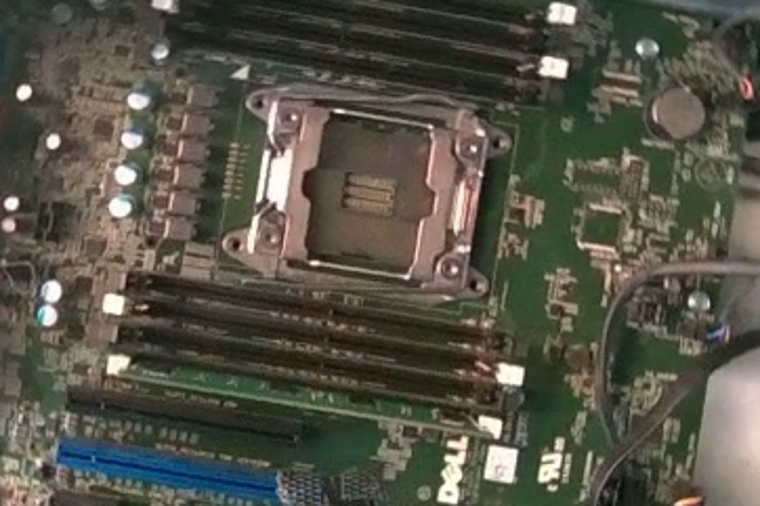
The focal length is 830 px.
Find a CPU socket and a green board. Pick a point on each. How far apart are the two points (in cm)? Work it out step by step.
CPU socket: pixel (370, 179), depth: about 32.0 cm
Green board: pixel (590, 200), depth: about 32.3 cm
Gap across the image: about 8.7 cm
Depth gap = 32.3 - 32.0 = 0.3 cm
Total distance = sqrt(gap across the image^2 + depth gap^2) = sqrt(8.7^2 + 0.3^2) = 8.7 cm
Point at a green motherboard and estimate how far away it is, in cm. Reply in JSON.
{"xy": [183, 353], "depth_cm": 31.9}
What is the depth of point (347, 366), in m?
0.318
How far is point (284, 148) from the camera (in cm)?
31.9
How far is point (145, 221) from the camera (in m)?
0.322
